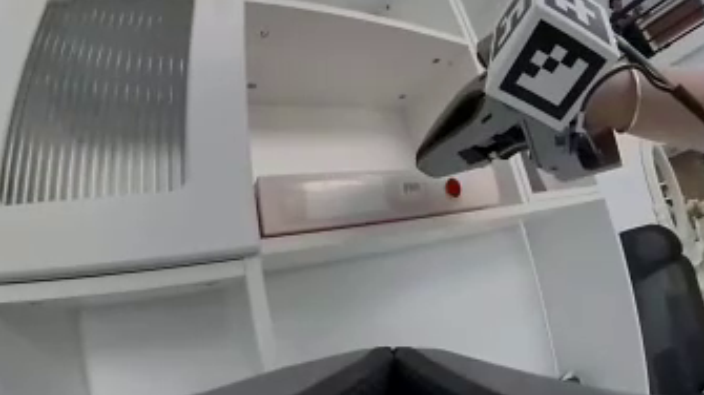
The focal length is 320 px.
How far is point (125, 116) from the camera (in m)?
0.226
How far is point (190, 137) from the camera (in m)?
0.246
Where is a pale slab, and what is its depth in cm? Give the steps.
Location: (358, 202)
Opposite edges: (378, 170), (380, 223)
Apparent size = sqrt((380 - 378)^2 + (223 - 170)^2) = 53 px
Physical size: about 5.6 cm
Distance = focal length * physical size / apparent size = 320 * 5.6 / 53 = 33.8 cm
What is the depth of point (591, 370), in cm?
63.1
